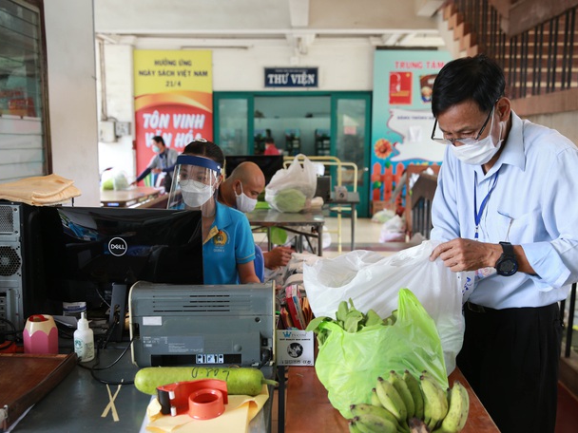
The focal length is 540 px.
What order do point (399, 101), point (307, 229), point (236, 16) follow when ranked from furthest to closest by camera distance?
1. point (399, 101)
2. point (236, 16)
3. point (307, 229)

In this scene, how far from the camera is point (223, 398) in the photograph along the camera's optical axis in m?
1.25

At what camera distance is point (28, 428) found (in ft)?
3.98

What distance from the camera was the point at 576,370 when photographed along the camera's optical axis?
3.01 metres

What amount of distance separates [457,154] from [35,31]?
8.97ft

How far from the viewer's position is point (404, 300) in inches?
50.6

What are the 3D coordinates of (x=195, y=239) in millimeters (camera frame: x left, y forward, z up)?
(286, 1667, -71)

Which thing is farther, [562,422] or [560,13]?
[560,13]

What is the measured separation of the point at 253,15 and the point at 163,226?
6719 millimetres

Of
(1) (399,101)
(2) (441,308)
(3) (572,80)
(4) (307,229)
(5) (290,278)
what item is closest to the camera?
(2) (441,308)

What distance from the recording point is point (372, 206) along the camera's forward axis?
10333mm

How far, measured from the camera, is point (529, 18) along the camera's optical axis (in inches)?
176

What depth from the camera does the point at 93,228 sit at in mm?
1649

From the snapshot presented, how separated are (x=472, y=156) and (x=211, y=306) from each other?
902 millimetres

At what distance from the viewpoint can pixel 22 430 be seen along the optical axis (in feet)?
3.97

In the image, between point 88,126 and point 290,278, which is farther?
point 88,126

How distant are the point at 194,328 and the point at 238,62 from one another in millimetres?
9302

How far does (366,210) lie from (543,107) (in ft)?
21.6

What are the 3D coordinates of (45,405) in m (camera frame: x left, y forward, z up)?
(0.58, 1.31, -0.45)

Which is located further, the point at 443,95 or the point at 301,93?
the point at 301,93

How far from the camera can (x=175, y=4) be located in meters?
7.50

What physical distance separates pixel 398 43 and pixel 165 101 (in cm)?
445

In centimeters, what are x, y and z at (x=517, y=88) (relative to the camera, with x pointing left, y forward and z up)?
(-205, 487, 115)
